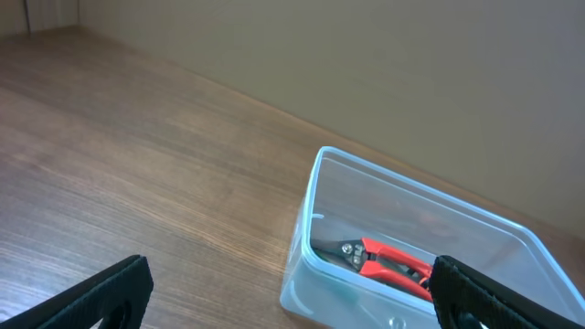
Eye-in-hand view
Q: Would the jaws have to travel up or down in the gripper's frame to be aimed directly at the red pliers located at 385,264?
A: down
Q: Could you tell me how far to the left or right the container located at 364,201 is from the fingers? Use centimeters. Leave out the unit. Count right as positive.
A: +9.7
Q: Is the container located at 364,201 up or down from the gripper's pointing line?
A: down
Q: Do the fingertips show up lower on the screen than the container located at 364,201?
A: yep
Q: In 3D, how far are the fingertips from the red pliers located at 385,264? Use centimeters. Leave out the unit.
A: 31.2
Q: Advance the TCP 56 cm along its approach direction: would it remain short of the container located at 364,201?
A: nope
